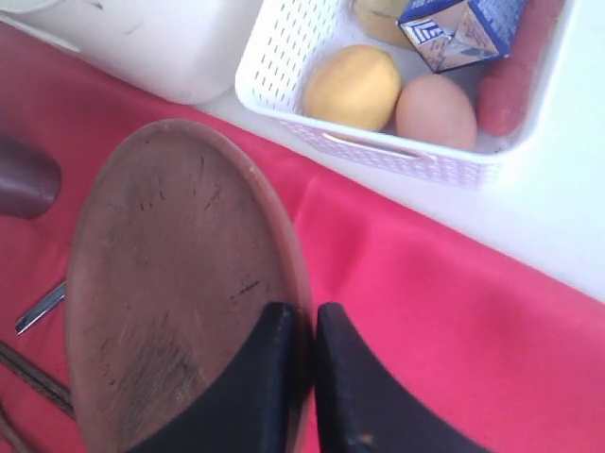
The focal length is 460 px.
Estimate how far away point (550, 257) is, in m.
0.250
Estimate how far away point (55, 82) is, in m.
0.413
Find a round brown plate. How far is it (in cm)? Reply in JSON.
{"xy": [185, 245], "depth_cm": 15.2}
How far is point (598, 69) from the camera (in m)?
0.261
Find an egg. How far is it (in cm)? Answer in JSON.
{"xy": [436, 112], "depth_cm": 24.8}
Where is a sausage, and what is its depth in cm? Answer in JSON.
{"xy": [507, 82], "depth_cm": 24.4}
